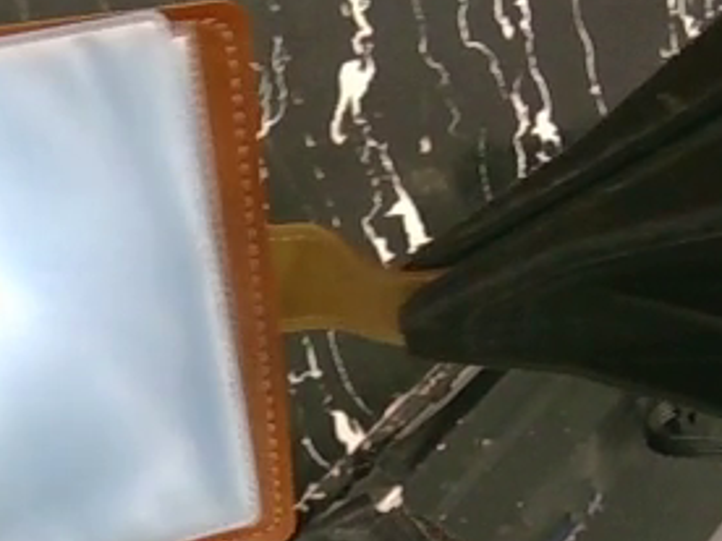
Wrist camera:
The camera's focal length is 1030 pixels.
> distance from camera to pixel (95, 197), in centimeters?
16.6 centimeters
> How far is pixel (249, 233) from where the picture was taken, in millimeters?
183 millimeters
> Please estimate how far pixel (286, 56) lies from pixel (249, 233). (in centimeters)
7.3 centimeters
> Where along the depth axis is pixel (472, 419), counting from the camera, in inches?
12.0 inches
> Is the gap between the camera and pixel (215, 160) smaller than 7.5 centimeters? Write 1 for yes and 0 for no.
0
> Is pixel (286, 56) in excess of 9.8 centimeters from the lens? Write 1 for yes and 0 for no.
1
